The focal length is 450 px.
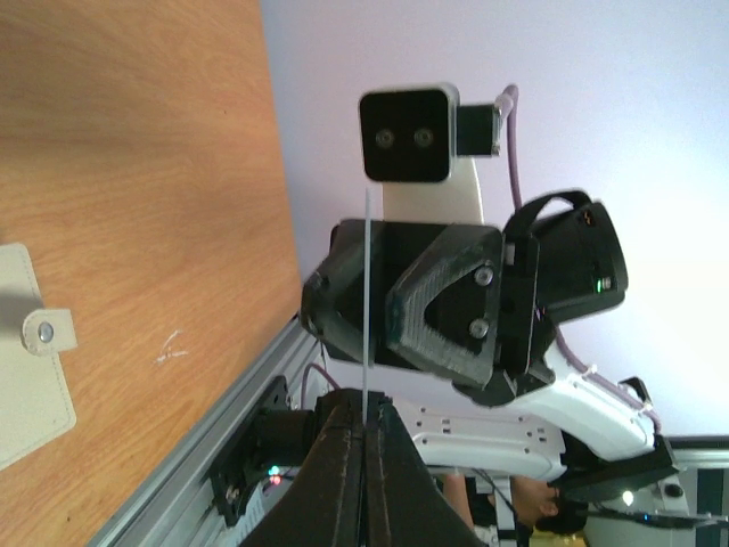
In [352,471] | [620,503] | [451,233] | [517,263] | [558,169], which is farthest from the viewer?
[558,169]

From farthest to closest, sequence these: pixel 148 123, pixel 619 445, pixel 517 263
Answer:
pixel 619 445 → pixel 148 123 → pixel 517 263

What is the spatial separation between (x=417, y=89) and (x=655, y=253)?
25.58 inches

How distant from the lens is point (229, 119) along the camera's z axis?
0.517 meters

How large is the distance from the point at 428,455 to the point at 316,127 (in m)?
0.501

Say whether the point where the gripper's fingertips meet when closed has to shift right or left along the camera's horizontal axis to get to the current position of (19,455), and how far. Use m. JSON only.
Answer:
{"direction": "left", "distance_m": 0.178}

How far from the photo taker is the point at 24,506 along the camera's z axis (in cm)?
23.4

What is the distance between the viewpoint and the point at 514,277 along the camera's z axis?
0.197 meters

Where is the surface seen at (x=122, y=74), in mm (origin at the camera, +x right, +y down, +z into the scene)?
(-182, -149, 338)

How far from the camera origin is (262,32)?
0.651 metres

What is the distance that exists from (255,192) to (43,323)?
388 mm

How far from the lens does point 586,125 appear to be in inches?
25.63

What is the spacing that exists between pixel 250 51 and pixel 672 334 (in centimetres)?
76.4

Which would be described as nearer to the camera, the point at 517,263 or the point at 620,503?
the point at 517,263

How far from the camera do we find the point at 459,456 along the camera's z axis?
0.461 metres

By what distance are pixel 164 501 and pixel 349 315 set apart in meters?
0.296

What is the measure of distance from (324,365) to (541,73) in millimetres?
594

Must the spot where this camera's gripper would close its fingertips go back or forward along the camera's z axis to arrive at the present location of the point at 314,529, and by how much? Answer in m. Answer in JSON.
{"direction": "back", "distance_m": 0.043}

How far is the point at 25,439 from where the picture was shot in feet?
0.728

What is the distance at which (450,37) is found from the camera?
2.141 ft

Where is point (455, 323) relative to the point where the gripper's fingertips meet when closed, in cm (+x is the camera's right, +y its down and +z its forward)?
(3.7, -1.3, 8.2)

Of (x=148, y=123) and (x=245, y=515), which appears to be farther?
(x=245, y=515)

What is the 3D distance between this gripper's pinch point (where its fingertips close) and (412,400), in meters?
0.744

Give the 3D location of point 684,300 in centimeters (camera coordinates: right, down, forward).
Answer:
(50.2, 4.7, 68.5)

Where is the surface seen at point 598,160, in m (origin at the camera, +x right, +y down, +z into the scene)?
(0.354, -0.164, 0.659)

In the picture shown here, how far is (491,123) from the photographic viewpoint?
0.191 meters
